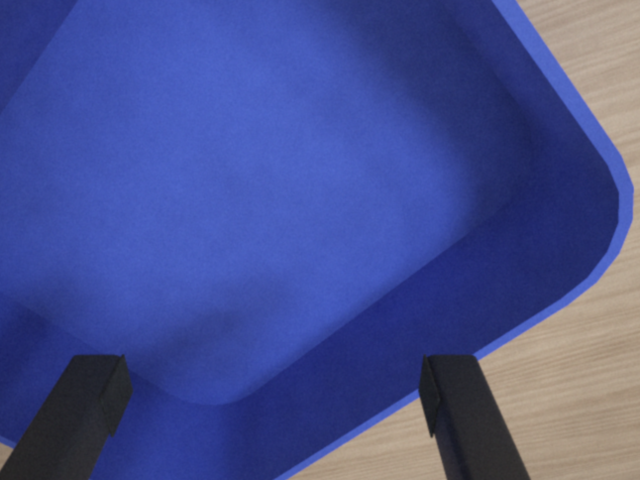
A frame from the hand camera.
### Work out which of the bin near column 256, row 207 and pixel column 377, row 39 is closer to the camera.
Pixel column 377, row 39

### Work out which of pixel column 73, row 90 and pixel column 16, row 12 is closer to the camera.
Pixel column 16, row 12

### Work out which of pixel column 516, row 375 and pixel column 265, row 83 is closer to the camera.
Pixel column 265, row 83

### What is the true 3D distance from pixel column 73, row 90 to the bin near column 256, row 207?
Approximately 8.7 centimetres

